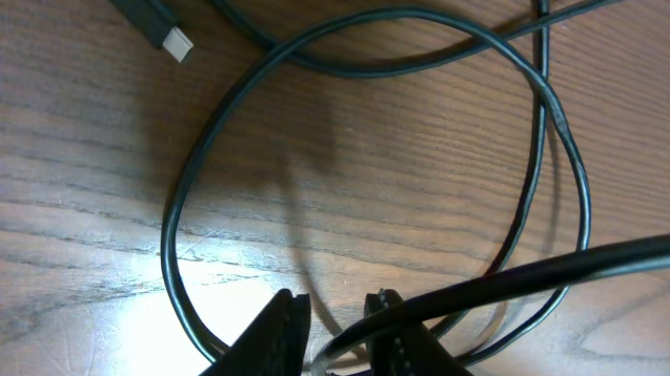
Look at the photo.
Prompt: How far into the scene is the spot at pixel (24, 38), counting from the camera in inches? Digits only.
Response: 3.7

Prompt: How far into the scene is the spot at pixel (483, 338), counting from the camera in inches? Digits only.
Response: 7.4

Prompt: How far into the scene is the spot at pixel (289, 306), counting from the camera in inches? Digits only.
Response: 3.4

Prompt: How far into the scene is the spot at pixel (97, 203), counting from the camera in inches? Digits only.
Response: 4.3

Prompt: How far into the scene is the spot at pixel (638, 70), counting from the camera in inches? Digits only.
Response: 7.2

Prompt: How far into the scene is the spot at pixel (611, 301), counting from the camera in inches? Digits only.
Response: 8.8

Prompt: How far does the camera sit from the spot at pixel (528, 351) in inches? Digits only.
Response: 8.1

